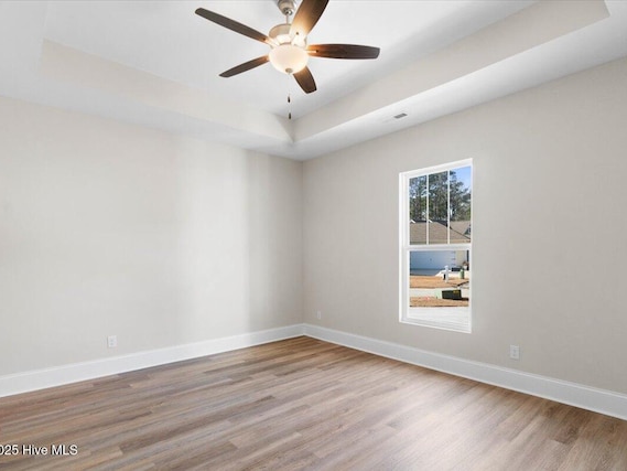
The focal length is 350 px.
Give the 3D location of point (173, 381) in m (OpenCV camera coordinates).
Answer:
(-1.41, 1.47, 3.58)

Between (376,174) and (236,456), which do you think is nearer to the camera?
(236,456)

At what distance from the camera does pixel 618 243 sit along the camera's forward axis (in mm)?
2555

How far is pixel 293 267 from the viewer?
5489mm

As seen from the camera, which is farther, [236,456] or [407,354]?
[407,354]

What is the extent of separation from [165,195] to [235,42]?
207 cm

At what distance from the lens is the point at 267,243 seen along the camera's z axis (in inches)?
205

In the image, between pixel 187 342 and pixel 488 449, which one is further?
pixel 187 342

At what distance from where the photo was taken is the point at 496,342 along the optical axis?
3.24 metres

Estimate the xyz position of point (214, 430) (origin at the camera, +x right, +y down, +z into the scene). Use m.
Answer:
(-0.71, 1.41, 2.55)

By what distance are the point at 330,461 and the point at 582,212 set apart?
2687 mm

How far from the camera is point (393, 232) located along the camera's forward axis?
4.25 m

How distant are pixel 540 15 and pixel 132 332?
188 inches

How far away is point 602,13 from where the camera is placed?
2116 mm

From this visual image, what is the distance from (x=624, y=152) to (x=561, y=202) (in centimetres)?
54

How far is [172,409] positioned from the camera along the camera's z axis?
292 centimetres

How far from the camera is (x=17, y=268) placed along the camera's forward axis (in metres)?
3.38

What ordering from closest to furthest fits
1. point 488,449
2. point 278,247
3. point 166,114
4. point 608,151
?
point 488,449
point 608,151
point 166,114
point 278,247

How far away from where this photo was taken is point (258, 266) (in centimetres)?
510

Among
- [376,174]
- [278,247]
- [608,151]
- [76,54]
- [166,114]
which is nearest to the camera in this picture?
[608,151]

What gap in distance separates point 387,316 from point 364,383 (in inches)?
43.0

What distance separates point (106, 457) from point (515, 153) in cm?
395

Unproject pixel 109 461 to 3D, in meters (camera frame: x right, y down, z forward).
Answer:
(-1.25, 1.39, 2.21)
